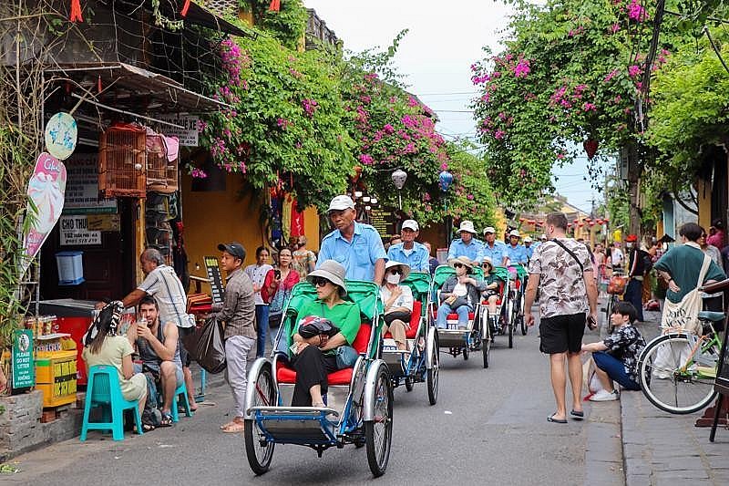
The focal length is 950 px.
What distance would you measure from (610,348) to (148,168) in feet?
19.5

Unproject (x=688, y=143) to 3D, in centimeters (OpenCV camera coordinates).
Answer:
(517, -158, 1515)

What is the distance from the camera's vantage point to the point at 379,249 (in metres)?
9.92

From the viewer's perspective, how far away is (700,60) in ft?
47.1

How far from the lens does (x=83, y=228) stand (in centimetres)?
1332

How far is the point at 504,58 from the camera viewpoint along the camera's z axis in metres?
22.9

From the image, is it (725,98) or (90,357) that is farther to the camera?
(725,98)

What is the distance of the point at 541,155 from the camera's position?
22203mm

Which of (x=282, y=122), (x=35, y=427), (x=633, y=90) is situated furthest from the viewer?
(x=633, y=90)

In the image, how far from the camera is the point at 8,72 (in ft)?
31.1

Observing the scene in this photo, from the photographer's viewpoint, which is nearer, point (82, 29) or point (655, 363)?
point (655, 363)

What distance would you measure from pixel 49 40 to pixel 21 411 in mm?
4658

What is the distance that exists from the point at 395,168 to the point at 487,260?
12131 millimetres

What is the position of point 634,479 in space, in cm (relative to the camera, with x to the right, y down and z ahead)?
(195, 170, 686)

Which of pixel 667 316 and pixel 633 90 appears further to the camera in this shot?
pixel 633 90

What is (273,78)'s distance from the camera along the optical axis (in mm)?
16062

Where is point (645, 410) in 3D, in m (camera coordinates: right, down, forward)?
(2.93, 1.75, 9.91)

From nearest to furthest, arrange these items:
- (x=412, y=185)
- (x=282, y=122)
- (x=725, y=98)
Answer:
(x=725, y=98)
(x=282, y=122)
(x=412, y=185)

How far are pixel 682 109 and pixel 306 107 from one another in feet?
21.3

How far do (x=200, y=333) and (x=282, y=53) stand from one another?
322 inches

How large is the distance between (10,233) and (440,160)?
2165cm

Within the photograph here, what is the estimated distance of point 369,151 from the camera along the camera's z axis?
27.2 m

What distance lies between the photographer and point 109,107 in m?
11.3
